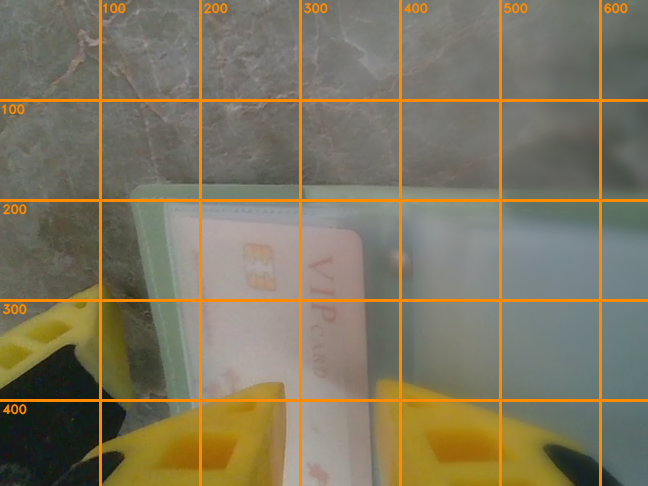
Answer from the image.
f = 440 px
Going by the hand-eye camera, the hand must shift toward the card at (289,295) up.
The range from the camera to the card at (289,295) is 10.7 cm.
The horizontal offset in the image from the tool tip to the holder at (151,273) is 5.8 cm left.
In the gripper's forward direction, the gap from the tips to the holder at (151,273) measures 5.4 cm.
